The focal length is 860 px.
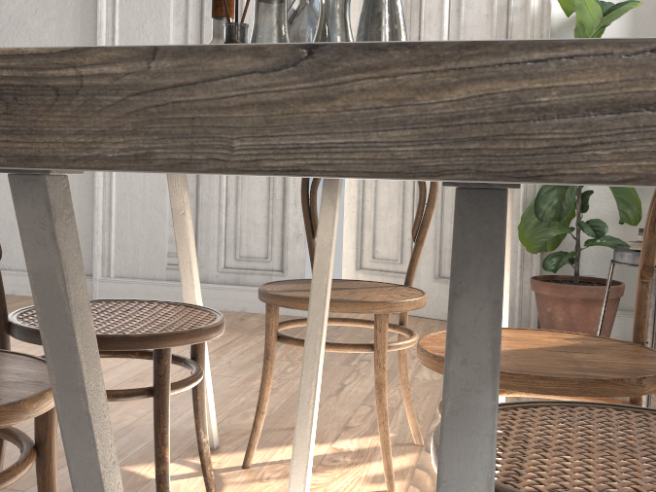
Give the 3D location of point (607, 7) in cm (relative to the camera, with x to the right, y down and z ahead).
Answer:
(122, -105, 384)

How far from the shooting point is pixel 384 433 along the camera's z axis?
6.86 ft

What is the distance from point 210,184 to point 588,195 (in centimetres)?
193

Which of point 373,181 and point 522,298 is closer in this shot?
point 522,298

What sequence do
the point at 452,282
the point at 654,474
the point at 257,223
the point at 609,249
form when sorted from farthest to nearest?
1. the point at 257,223
2. the point at 609,249
3. the point at 654,474
4. the point at 452,282

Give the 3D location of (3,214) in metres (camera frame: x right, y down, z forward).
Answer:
(-1.89, -0.18, 4.89)

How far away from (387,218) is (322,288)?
2.94 metres

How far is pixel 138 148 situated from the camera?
0.20 meters

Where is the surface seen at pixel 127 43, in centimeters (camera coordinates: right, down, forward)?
(-110, -112, 465)

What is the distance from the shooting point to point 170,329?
165cm

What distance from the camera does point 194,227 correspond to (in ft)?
15.4

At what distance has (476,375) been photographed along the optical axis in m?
0.60

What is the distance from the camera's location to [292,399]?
9.45ft

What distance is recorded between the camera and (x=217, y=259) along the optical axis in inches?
183

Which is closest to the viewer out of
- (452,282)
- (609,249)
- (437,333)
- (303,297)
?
(452,282)

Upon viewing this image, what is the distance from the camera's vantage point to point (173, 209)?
2.03m

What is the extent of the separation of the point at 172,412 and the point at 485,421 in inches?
85.9

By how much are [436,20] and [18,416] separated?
3.81 metres

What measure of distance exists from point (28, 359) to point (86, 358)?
1.91ft

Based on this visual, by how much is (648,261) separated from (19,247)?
401 cm

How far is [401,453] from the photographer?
2372mm

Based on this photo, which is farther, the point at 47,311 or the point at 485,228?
the point at 47,311

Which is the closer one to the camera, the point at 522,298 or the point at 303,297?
the point at 303,297
